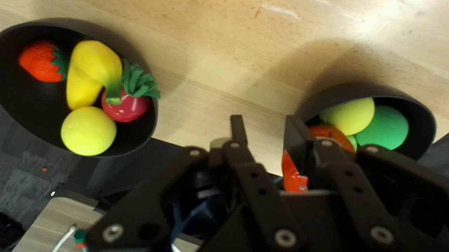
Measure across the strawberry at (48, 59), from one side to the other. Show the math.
Actual size ~ 4.3 cm
Edges: (33, 77), (58, 48)
Size in the image = sqrt((58 - 33)**2 + (77 - 48)**2) = 38 px
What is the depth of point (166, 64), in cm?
31.1
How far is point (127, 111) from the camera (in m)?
0.30
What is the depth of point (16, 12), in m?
0.28
